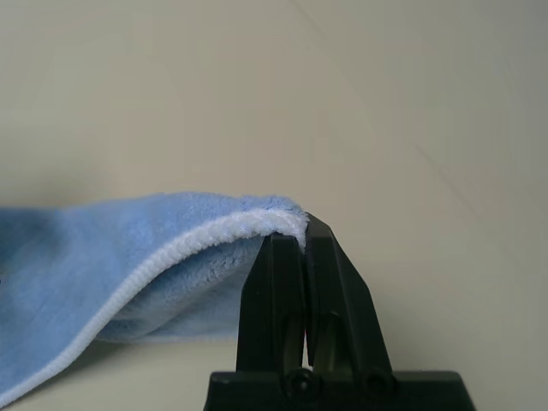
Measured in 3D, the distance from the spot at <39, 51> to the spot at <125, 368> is 28 centimetres.
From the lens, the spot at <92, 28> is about 31 centimetres away.
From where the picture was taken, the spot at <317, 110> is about 29 centimetres away.
